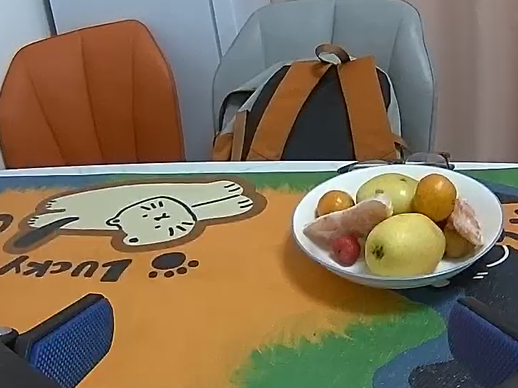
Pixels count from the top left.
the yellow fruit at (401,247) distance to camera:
41.5 cm.
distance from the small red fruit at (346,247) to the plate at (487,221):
13.8 cm.
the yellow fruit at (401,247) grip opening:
6.8 cm.
